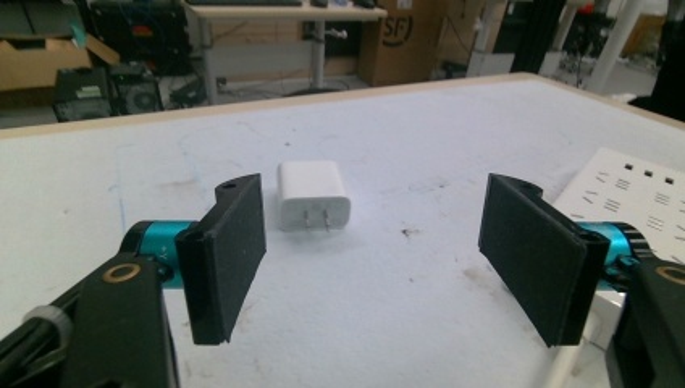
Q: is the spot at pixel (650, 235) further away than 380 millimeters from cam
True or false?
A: false
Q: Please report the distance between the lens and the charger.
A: 228 millimeters
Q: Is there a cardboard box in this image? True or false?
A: true
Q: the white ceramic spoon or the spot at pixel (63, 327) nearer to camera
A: no white ceramic spoon in this image
